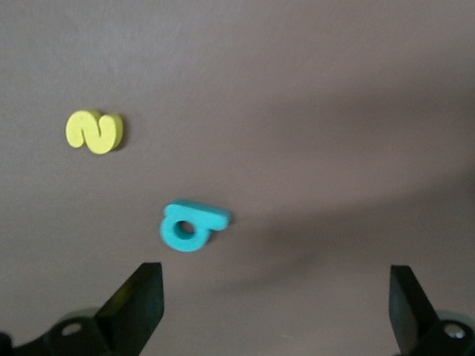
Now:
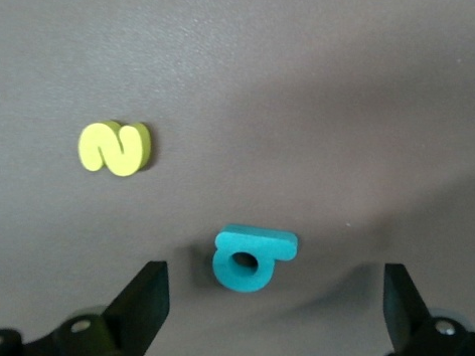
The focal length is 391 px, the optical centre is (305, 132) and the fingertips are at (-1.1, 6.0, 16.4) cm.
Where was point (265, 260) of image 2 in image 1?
[201, 229]
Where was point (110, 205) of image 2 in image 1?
[85, 175]
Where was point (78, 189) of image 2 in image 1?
[61, 160]
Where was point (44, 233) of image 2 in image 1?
[30, 192]
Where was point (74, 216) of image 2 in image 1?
[56, 181]
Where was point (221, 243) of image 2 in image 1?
[169, 213]
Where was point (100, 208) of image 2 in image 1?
[77, 176]
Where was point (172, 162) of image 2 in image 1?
[139, 146]
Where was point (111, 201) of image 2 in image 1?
[86, 172]
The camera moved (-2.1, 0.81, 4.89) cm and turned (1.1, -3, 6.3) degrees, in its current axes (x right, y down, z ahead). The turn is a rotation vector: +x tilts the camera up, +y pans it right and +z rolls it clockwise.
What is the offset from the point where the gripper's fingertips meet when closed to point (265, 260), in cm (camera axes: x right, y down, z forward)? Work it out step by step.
Same point in image 1: (201, 229)
Lens distortion: small
Corrected for the turn = (201, 229) rotated by (-1.1, 3, -6.3) degrees = (234, 245)
Shift in x = 234 - 265 = -31 px
Pixels from centre = 234 - 305 = -71 px
Depth = (focal length * move right - pixels from centre * move ahead) / shift = (391 * (-2.1) - (-71) * 4.89) / (-31) = (-821.1 - (-347.19)) / (-31) = -473.91 / (-31) = 15.3 cm
Right of the camera = (x - centre x) * depth / focal length = (265 - 305) * 15.3 / 391 = -1.6 cm
Down from the camera = (y - centre y) * depth / focal length = (260 - 132) * 15.3 / 391 = 5.0 cm
From the fingertips = (right, down, depth) - fingertips = (-1.6, 5.0, 15.3) - (-1.1, 6.0, 16.4) = (-0.5, -1.0, -1.1) cm
Would closing now pinch that exact spot? maybe
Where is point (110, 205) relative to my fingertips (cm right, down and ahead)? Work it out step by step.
Same point in image 1: (85, 175)
Lens distortion: small
Corrected for the turn = (85, 175) rotated by (-1.1, 3, -6.3) degrees = (117, 204)
Shift in x = 117 - 110 = 7 px, too small to triangulate
Estimated depth ~ 15.9 cm
Right of the camera = (x - centre x) * depth / focal length = (110 - 305) * 15.9 / 391 = -7.9 cm
Down from the camera = (y - centre y) * depth / focal length = (205 - 132) * 15.9 / 391 = 3.0 cm
From the fingertips = (right, down, depth) - fingertips = (-7.9, 3.0, 15.9) - (-1.1, 6.0, 16.4) = (-6.8, -3.0, -0.5) cm
Would closing now pinch that exact spot? no
